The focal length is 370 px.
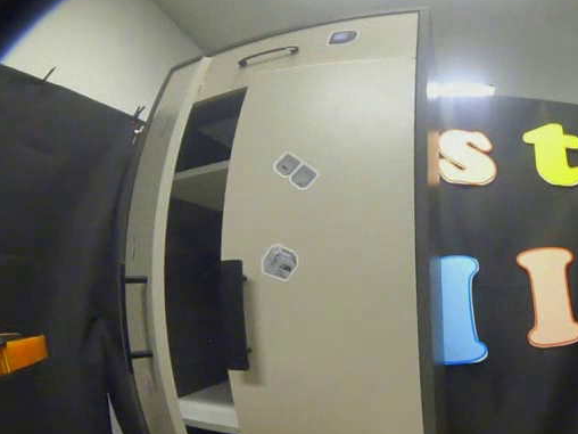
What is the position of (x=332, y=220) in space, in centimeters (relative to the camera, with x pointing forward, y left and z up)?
(44.4, -5.4, -0.5)

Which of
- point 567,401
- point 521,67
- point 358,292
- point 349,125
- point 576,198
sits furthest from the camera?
point 521,67

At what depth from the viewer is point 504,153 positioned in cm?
97.9

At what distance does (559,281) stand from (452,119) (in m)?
0.69

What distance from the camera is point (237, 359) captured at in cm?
42.8

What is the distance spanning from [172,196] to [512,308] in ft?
2.98

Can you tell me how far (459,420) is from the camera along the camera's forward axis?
0.74m

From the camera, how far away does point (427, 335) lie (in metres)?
0.37

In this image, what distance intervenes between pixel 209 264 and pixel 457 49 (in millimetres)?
1200

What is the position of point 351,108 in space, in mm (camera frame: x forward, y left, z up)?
(484, -71, 169)

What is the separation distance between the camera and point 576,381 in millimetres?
668

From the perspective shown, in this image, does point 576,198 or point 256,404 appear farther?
point 576,198

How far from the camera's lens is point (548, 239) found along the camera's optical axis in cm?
83.4

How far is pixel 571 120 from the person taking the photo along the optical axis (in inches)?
37.83

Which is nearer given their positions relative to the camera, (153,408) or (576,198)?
(153,408)

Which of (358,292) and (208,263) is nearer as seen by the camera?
(358,292)

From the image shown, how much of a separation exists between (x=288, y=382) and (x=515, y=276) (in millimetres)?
744

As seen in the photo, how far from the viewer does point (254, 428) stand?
0.42 m

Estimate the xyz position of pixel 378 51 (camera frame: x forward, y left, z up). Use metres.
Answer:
(0.529, -0.106, 0.307)

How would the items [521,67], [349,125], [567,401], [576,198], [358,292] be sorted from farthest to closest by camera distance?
1. [521,67]
2. [576,198]
3. [567,401]
4. [349,125]
5. [358,292]

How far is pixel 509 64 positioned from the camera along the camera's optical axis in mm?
1107

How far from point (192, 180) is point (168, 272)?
213mm

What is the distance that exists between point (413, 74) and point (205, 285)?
2.148 ft
